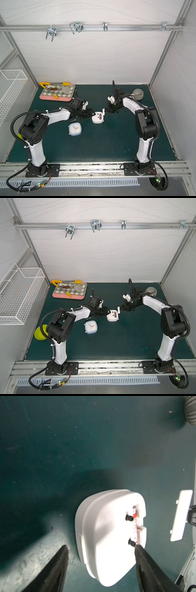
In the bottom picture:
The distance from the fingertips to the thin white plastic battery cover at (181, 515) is 4 in.
